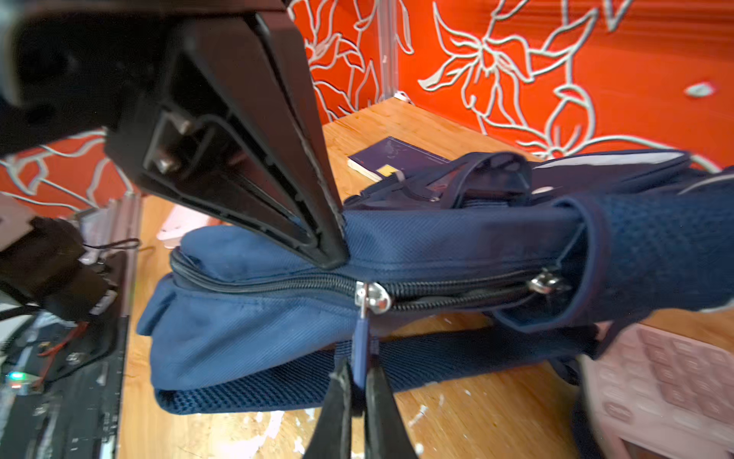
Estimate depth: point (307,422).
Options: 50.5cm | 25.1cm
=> 25.1cm
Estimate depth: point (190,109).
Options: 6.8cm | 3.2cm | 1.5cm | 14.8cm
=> 6.8cm
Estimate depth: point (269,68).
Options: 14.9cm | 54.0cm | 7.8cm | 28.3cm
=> 7.8cm
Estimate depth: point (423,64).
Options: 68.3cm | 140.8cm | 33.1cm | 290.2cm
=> 68.3cm
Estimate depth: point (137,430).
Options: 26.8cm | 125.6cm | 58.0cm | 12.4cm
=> 26.8cm
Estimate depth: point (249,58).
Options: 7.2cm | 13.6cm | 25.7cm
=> 7.2cm
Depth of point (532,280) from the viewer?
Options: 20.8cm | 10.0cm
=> 10.0cm
